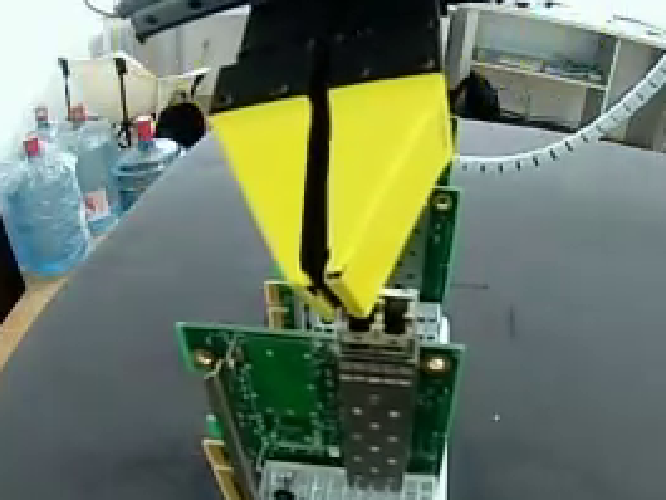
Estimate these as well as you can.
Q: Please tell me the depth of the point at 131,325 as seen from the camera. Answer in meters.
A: It's roughly 0.350m from the lens.
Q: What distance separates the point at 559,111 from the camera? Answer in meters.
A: Roughly 2.646m from the viewpoint.
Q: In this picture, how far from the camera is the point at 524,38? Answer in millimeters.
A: The point at 524,38 sits about 2522mm away.
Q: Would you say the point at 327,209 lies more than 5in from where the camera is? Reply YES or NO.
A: NO
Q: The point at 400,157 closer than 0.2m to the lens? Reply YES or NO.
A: YES
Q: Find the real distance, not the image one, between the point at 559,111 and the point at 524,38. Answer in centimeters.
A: I'd say 45.5cm.
